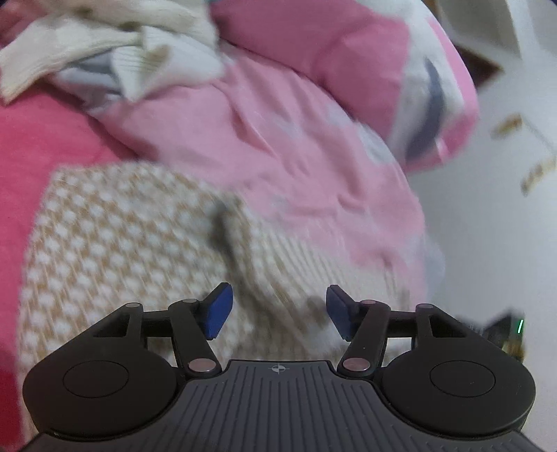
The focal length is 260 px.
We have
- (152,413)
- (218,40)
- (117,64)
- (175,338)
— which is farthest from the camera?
(218,40)

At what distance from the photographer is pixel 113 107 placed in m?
0.163

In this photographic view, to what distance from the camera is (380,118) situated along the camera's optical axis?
0.393 metres

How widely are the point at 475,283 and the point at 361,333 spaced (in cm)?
148.0

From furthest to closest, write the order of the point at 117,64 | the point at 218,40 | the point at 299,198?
the point at 218,40, the point at 299,198, the point at 117,64

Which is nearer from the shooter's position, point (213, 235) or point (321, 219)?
point (213, 235)

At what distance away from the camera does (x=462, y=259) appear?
1.200m

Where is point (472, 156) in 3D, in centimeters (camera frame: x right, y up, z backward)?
(124.6, 47.0, -129.9)

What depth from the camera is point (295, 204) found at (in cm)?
25.6

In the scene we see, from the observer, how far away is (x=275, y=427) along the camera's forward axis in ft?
0.138

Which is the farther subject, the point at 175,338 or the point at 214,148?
the point at 214,148

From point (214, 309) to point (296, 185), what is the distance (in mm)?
208

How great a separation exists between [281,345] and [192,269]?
0.080m

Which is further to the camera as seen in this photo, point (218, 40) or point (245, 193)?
point (218, 40)

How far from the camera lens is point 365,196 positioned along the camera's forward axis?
14.97 inches

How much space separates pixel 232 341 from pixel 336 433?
0.388 ft

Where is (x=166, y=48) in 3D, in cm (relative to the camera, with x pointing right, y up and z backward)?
(-9.4, 15.2, -16.5)

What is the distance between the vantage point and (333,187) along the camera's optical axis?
356mm

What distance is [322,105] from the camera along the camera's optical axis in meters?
0.354

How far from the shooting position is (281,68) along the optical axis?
0.344 m

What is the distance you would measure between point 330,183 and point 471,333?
308mm

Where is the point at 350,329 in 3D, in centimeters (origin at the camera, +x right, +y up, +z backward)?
(3.0, -4.3, -10.4)

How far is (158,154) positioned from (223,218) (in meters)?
0.071
